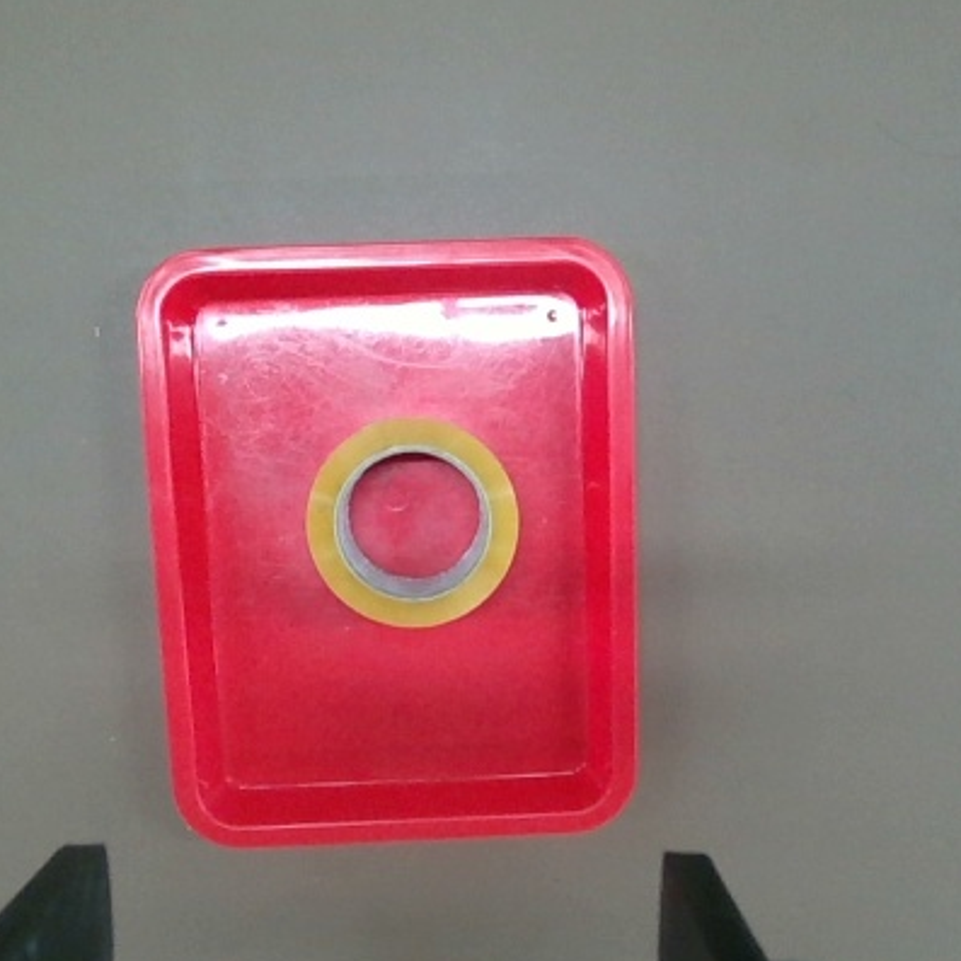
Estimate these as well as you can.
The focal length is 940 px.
Find the tray and give the pixel. (Use None if it's out of view.)

(257,724)

How far away is the tape from the hand's fingertips? Don't use digits. (Use None if it's out of view.)

thirty-four centimetres

